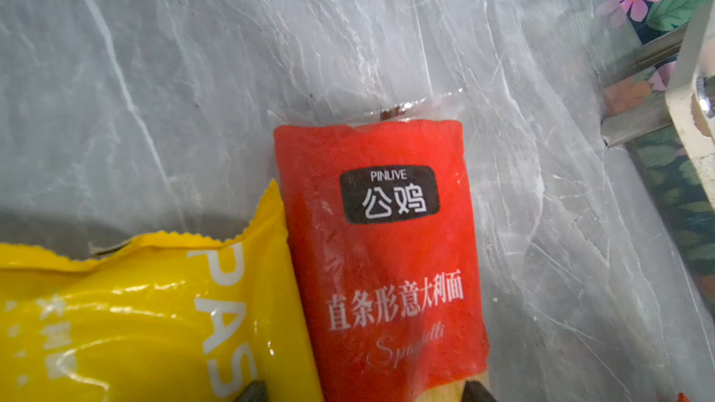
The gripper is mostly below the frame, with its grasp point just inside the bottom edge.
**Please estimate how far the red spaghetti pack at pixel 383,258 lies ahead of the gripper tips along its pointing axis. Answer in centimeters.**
3.4 cm

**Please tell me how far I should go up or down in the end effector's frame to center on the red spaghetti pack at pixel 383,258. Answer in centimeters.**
up: 2.7 cm

